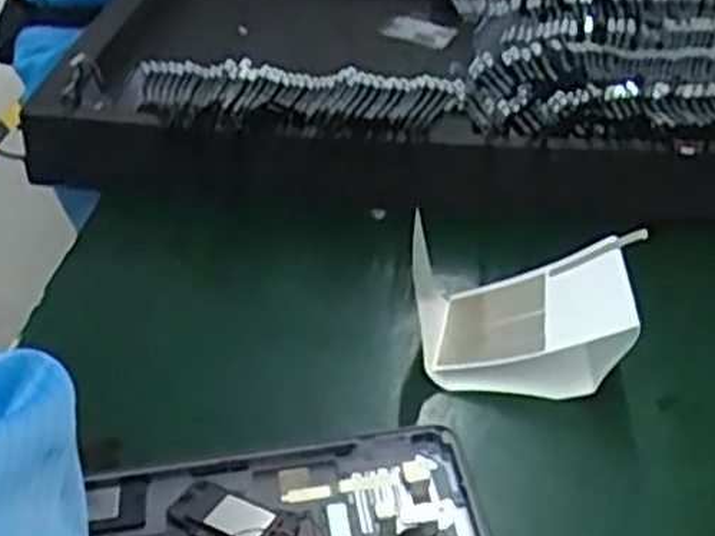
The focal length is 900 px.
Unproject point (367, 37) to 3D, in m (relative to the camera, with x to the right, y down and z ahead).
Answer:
(0.007, -0.159, 0.625)

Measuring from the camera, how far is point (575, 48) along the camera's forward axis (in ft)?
1.699

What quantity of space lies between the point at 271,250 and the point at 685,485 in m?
0.221

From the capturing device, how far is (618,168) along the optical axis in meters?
0.440

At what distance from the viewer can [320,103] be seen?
46.3cm

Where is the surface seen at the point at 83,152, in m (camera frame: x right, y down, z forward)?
(-0.136, -0.058, 0.459)

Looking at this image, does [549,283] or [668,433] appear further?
[549,283]

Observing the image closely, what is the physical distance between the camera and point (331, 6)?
26.27 inches

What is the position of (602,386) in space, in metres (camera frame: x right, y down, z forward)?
(0.098, 0.047, 0.352)

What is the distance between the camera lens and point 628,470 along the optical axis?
0.330 metres

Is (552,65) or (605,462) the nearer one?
(605,462)

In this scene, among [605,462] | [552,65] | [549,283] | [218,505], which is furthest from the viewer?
[552,65]

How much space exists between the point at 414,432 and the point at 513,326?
79 millimetres

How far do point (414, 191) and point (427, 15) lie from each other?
9.43 inches

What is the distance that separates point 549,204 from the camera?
44.4 cm

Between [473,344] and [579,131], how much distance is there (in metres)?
0.145

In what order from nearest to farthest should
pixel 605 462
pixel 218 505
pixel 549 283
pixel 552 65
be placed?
pixel 218 505 < pixel 605 462 < pixel 549 283 < pixel 552 65

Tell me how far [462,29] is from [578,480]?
373mm

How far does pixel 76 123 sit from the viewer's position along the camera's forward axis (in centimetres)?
45.7

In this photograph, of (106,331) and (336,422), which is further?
(106,331)

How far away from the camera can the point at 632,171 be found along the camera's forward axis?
1.452ft

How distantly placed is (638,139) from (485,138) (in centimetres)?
7.6

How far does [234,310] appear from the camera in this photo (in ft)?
1.379
